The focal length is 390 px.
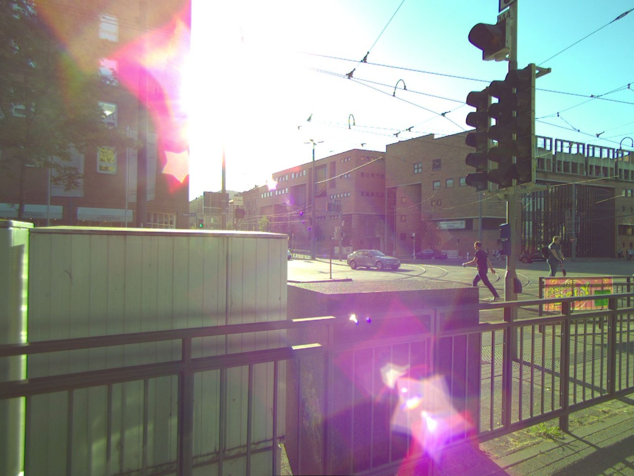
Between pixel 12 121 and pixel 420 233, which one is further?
pixel 420 233

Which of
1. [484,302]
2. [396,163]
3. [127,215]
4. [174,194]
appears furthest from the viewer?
[396,163]

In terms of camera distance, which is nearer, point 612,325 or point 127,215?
point 612,325

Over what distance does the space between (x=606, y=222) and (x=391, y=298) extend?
258 ft

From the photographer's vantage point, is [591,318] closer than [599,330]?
No

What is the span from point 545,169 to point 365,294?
70.0m

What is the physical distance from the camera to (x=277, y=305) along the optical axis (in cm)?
999

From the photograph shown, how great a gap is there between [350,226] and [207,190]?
162ft

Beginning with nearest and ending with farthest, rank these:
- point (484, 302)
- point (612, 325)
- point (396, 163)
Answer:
point (612, 325)
point (484, 302)
point (396, 163)

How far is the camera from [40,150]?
10810 millimetres

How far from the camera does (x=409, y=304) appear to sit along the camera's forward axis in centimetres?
1030

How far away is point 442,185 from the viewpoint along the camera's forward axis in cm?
6744

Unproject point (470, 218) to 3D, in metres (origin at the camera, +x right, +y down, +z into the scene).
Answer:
(25.06, -3.02, 63.61)

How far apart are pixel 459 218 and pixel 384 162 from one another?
1998cm

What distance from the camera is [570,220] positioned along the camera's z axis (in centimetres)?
5801

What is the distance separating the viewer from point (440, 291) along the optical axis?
43.0 ft

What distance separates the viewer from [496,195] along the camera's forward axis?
17.4 ft

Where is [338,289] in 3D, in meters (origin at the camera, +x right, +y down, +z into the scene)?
(0.75, 1.71, 13.39)

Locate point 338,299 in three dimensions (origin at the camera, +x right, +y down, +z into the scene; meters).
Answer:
(0.62, 1.70, 11.19)

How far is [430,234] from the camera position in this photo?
61.8 m

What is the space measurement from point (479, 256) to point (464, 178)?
24.3 feet

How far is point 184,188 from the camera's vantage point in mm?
27580

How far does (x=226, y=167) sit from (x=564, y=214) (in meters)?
52.3
